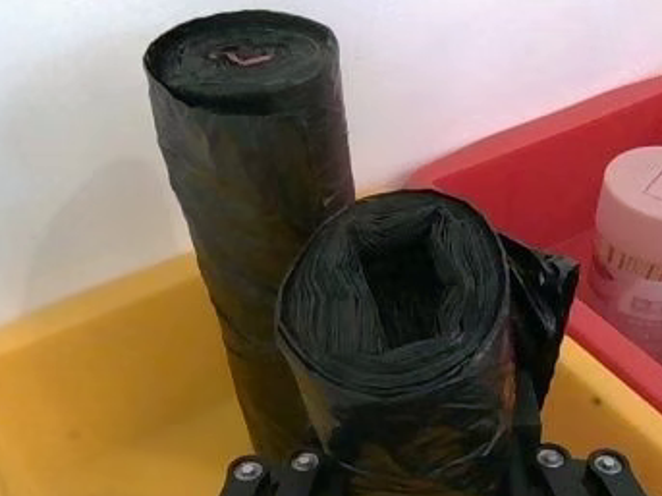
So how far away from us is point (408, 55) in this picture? 0.290 m.
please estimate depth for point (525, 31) 0.318 m.
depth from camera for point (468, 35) 0.302 m.
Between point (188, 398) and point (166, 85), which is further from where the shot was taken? Point (188, 398).
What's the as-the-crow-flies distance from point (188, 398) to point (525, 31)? 0.202 m.
